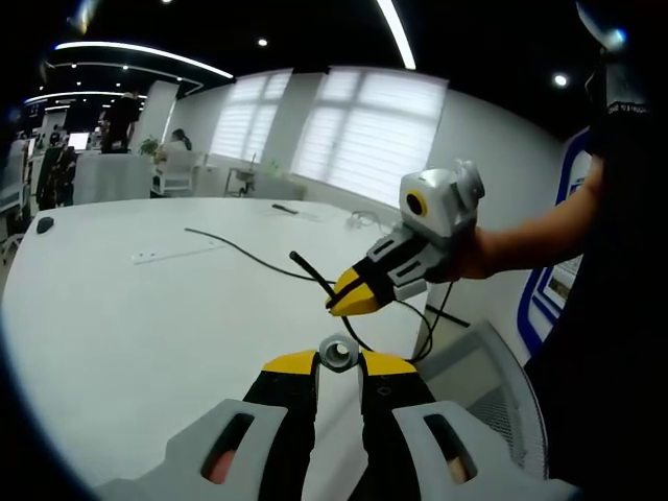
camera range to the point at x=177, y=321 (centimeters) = 28.4
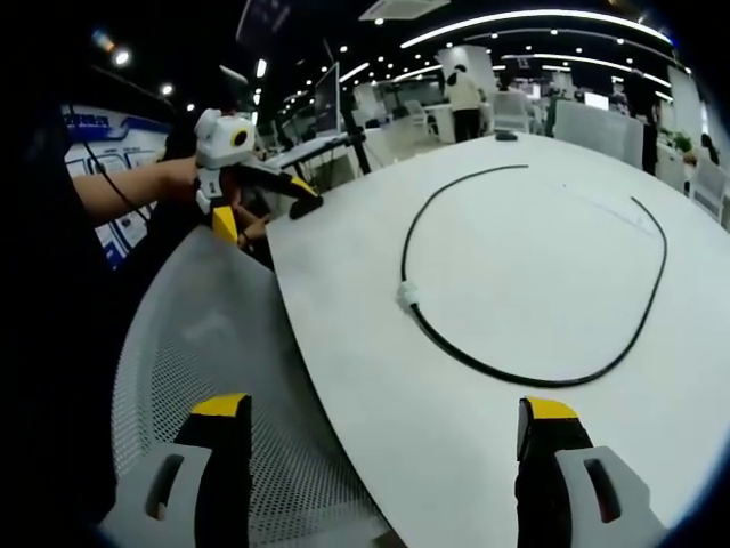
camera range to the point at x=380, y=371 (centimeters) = 21.9
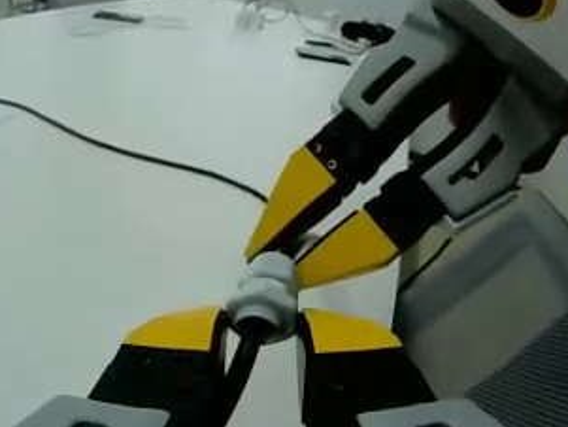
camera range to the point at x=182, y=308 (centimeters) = 32.6
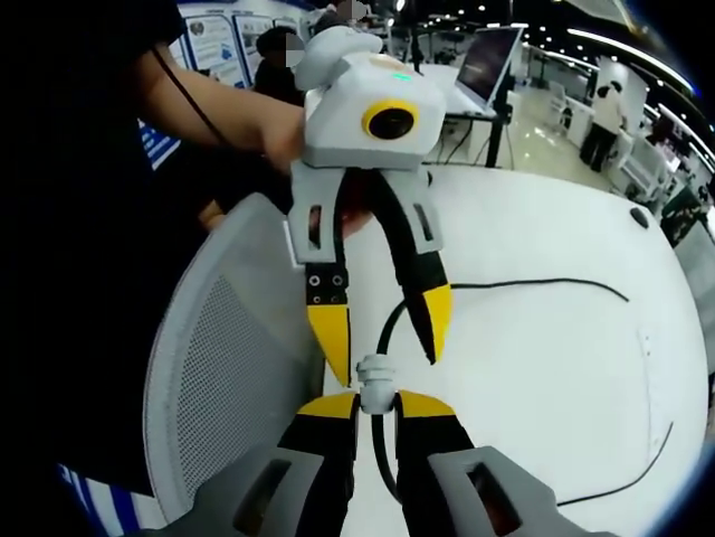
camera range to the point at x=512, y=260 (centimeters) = 33.6
